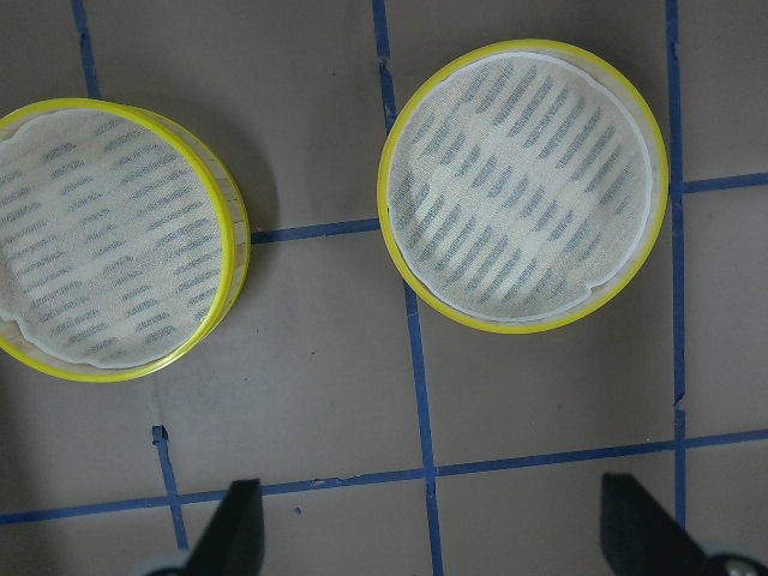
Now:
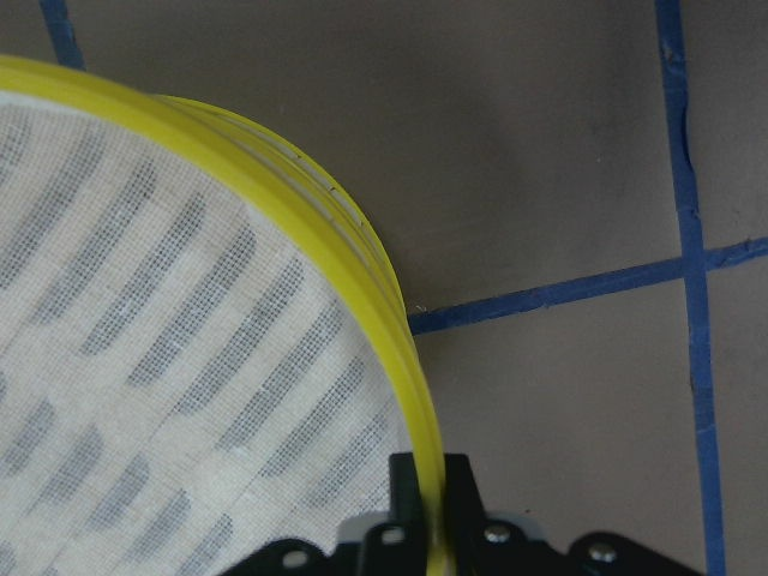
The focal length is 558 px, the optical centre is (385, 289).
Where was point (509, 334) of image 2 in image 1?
[304, 248]
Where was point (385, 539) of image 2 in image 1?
on the gripper
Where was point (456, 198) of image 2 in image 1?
[278, 174]
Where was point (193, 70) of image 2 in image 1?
[152, 98]
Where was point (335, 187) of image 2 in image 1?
[216, 162]
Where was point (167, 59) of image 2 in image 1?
[140, 92]
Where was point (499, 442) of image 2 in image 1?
[298, 309]
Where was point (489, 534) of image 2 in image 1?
on the gripper
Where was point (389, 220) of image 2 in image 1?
[243, 181]
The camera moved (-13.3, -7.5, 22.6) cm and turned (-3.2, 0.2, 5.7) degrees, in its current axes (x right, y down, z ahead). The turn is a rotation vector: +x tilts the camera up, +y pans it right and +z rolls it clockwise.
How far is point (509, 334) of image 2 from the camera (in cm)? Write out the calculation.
In image 1: (304, 248)
Lens distortion: small
Corrected for the turn = (304, 248) rotated by (3.2, -0.2, -5.7) degrees = (296, 225)
Parallax in x = 296 - 509 = -213 px
Pixels from centre = 296 - 385 = -89 px
Depth = (focal length · move right - pixels from centre · move ahead) / parallax = (558 · (-13.3) - (-89) · 22.6) / (-213) = (-7421.4 - (-2011.4)) / (-213) = -5410 / (-213) = 25.4 cm
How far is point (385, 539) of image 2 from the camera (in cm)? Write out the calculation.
In image 1: it moves with the camera, so can't triangulate
Depth ≈ 11.3 cm
